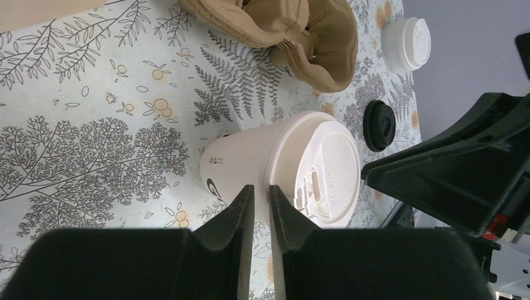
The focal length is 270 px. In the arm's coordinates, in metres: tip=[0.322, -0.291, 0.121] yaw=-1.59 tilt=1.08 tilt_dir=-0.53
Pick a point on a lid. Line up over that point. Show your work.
Lid: pixel (380, 118)
Where the gripper would land: (259, 186)
Gap right in the image: about 0.336 m
Gap up in the image: about 0.079 m
Image right, in the arm's axes = (cos(yaw), sin(yaw)) = (cos(-1.59), sin(-1.59)) = (-0.019, -1.000)
Image up, in the arm's axes = (-sin(yaw), cos(yaw)) = (1.000, -0.019)
Move = gap right * image right + gap up * image up = 0.336 * (-0.019, -1.000) + 0.079 * (1.000, -0.019) = (0.073, -0.338) m
Goal = tip + move = (0.322, -0.291) + (0.073, -0.338) = (0.395, -0.629) m
Distance to move = sqrt(0.073^2 + (-0.338)^2) = 0.346 m
Lined up before moving (within 0.02 m)? 0.346 >= 0.02, so no
